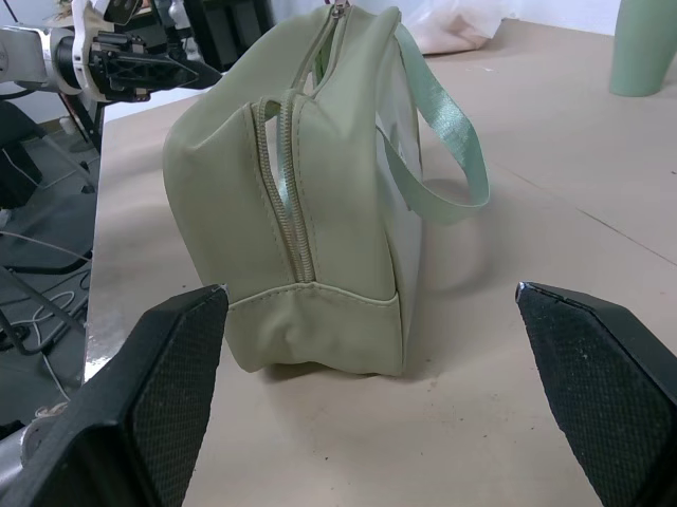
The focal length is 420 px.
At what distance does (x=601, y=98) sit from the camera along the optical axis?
1.500ft

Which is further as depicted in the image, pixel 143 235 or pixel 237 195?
pixel 143 235

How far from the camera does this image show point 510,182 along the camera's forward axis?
0.36 meters

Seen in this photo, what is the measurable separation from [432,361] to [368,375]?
0.04m

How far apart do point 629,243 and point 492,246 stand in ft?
0.29

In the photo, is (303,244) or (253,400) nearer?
(303,244)

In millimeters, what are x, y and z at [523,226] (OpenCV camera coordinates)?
(140, -20, 308)

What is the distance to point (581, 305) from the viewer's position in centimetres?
7.9

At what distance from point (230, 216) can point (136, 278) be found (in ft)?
0.70

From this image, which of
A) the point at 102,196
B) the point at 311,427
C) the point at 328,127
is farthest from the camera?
the point at 102,196

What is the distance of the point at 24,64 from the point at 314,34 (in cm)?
32.4

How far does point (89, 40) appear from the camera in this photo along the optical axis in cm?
36.5

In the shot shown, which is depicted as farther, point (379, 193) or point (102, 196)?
point (102, 196)

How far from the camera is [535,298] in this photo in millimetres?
94

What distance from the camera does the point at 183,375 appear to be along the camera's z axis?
0.236 ft

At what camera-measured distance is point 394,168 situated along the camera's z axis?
19.5 centimetres

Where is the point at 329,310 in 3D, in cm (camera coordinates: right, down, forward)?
(-0.3, 2.7, 20.0)

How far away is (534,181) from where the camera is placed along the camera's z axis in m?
0.35

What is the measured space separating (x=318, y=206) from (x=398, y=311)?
63mm

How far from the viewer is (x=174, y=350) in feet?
0.23

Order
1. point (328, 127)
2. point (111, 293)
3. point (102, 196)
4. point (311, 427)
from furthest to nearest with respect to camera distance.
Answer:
1. point (102, 196)
2. point (111, 293)
3. point (311, 427)
4. point (328, 127)

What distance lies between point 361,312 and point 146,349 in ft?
0.45

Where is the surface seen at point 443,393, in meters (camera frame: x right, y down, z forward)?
(0.057, 0.073, 0.216)
